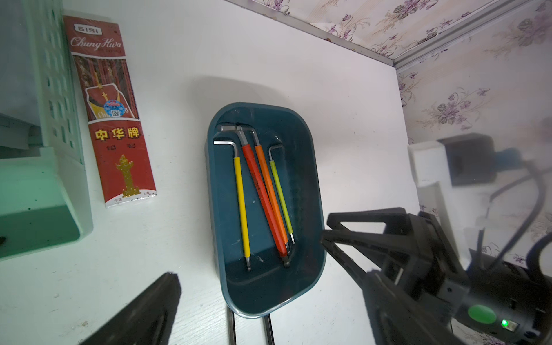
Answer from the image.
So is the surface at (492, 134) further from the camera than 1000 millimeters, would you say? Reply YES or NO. NO
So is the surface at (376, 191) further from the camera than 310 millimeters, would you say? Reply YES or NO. YES
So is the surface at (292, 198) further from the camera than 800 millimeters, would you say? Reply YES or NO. NO
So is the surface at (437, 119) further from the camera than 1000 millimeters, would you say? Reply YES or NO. NO
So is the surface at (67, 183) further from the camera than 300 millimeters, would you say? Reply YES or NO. NO
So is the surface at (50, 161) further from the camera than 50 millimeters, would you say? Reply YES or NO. YES
